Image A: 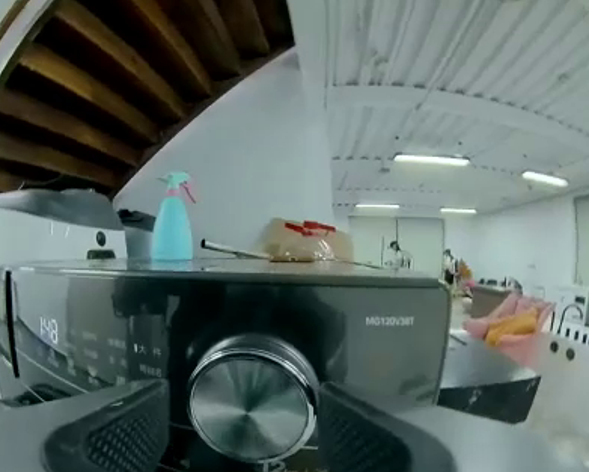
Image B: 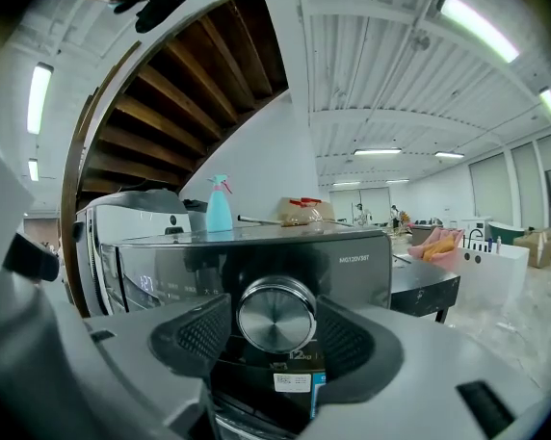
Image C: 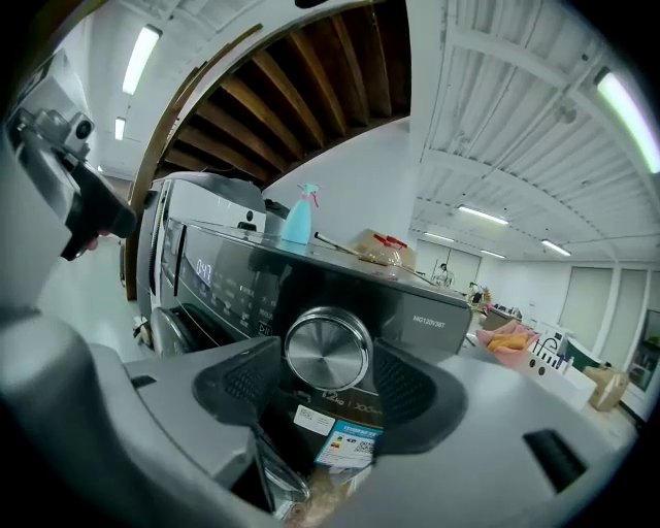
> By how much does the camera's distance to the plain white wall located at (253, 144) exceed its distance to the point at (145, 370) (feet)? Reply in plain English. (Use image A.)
5.2 ft, approximately.
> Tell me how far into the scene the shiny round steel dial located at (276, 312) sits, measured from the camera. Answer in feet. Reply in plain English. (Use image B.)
Estimated at 0.3 ft.
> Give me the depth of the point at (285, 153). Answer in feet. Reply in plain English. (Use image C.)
Looks like 5.1 ft.
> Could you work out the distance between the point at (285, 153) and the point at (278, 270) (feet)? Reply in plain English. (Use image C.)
I get 6.5 ft.
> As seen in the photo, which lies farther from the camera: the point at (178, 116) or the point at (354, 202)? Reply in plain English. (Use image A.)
The point at (354, 202) is farther.
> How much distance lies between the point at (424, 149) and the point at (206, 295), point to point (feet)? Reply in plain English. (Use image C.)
8.3 ft
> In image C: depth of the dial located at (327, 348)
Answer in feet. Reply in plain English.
Approximately 0.3 ft.
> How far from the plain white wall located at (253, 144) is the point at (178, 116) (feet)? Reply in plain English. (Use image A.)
2.1 ft
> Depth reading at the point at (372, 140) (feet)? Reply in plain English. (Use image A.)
The point at (372, 140) sits about 11.9 ft away.
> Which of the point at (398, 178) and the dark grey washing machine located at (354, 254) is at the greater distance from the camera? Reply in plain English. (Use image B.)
It's the point at (398, 178).
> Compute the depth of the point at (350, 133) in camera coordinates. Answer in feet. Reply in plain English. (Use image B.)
Estimated at 9.0 ft.
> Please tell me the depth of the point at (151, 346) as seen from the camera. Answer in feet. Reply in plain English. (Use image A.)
I'd estimate 0.3 ft.
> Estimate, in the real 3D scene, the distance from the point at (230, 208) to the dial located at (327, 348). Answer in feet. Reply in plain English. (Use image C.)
That's roughly 2.4 ft.
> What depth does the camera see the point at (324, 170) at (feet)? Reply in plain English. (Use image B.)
15.3 ft, roughly.
